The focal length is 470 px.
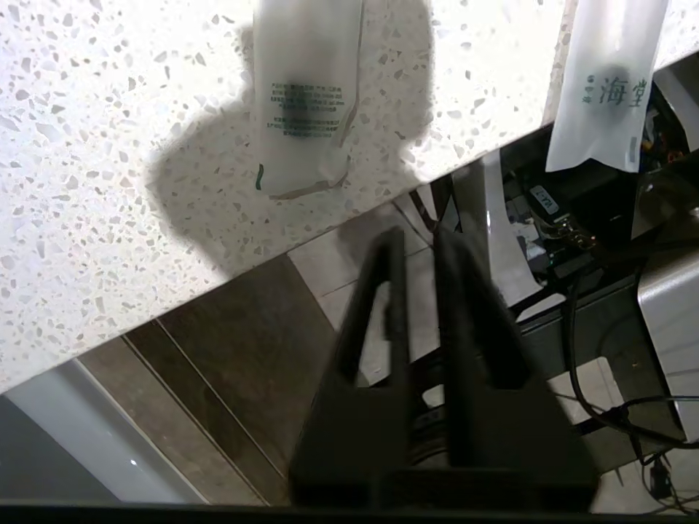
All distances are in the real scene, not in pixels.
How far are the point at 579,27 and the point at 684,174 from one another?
29.3cm

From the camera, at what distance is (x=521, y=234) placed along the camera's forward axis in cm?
89.0

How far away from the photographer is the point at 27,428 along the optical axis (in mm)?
546

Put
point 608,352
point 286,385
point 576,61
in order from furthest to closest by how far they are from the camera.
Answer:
point 286,385 > point 608,352 > point 576,61

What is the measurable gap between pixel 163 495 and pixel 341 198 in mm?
539

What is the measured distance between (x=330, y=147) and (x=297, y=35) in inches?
1.49

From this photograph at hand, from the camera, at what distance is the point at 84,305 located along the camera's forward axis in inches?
8.40

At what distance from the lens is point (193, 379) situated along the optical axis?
1.997 ft

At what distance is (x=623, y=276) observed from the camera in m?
0.282

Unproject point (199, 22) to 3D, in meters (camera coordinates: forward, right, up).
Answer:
(0.167, -0.051, 0.083)

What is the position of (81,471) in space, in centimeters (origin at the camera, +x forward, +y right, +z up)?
(57.6, -31.7, -24.9)

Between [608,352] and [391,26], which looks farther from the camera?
[608,352]

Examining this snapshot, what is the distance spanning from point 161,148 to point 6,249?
8.1 centimetres

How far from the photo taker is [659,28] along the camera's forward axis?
0.150 m

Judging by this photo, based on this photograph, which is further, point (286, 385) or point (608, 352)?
point (286, 385)

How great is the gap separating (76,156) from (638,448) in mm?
393

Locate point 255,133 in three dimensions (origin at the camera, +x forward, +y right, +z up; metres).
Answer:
(0.182, -0.035, 0.049)

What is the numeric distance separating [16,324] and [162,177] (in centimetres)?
10.1

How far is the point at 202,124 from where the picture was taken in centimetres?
18.1

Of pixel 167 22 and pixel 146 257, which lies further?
pixel 146 257

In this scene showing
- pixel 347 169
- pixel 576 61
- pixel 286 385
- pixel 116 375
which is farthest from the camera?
pixel 286 385

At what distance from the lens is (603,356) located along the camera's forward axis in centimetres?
29.9

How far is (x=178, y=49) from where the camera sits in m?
0.171
